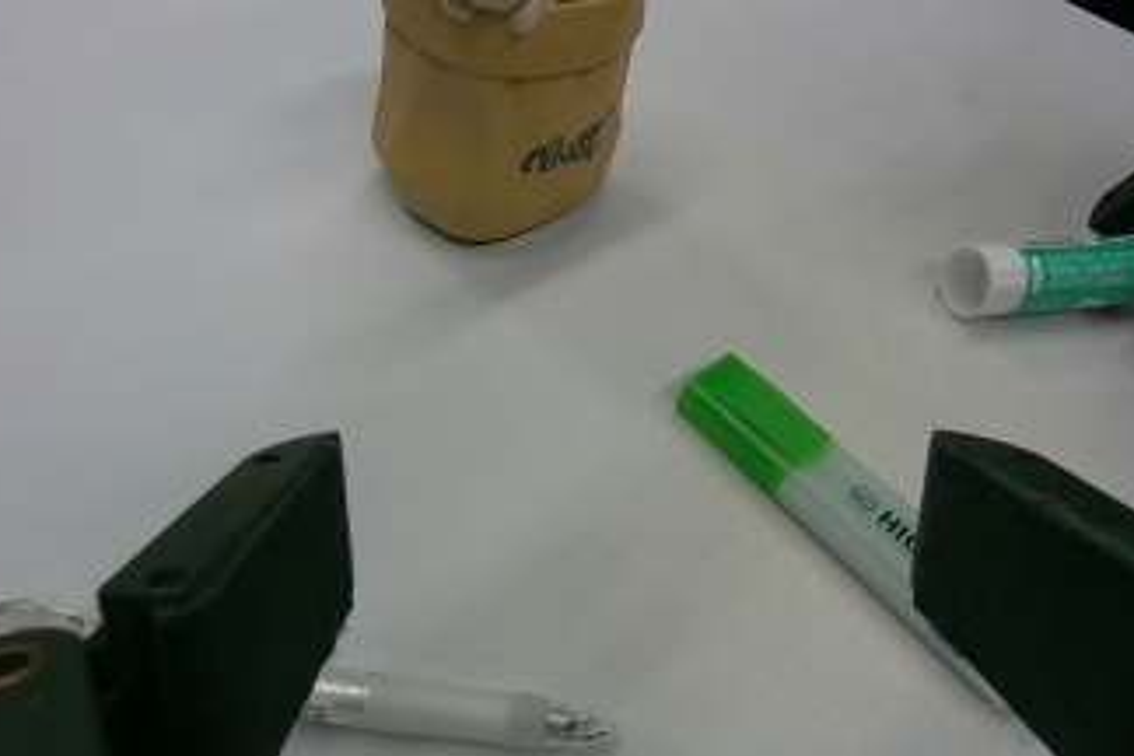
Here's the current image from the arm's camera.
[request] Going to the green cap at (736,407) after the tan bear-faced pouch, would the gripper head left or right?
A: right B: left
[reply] A
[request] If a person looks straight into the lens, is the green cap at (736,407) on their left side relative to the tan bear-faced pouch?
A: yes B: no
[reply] A
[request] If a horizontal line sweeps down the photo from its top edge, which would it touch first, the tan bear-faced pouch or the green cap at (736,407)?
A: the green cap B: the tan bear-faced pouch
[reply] B
